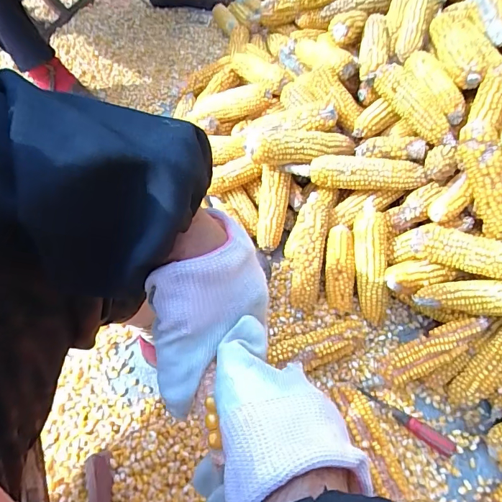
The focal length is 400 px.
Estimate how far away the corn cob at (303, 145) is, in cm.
65.0
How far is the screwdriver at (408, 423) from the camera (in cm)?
54.7
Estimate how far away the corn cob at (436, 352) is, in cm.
55.9
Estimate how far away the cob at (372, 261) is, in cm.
61.6
